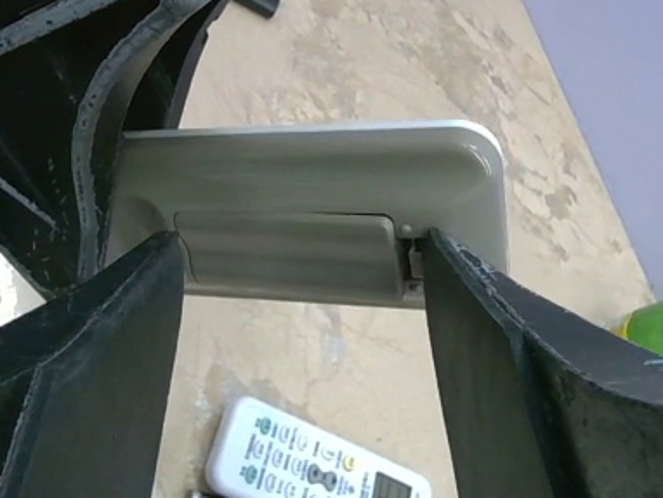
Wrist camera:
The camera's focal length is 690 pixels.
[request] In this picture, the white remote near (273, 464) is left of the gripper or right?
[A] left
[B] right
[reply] A
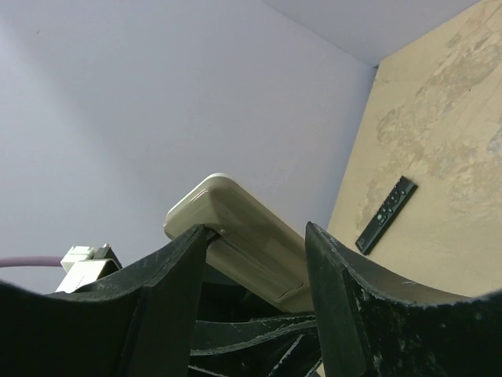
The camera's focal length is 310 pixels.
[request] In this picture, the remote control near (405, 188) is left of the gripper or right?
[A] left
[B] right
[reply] B
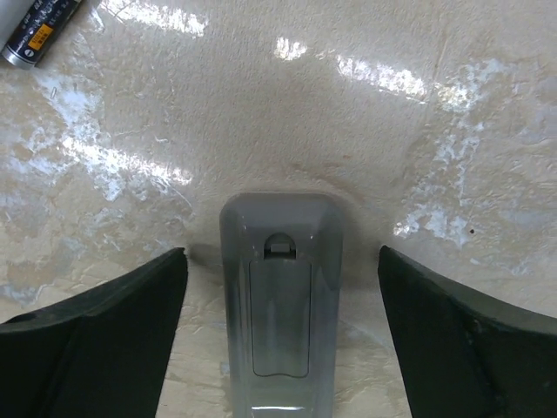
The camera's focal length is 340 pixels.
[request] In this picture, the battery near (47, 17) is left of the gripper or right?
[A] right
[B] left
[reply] B
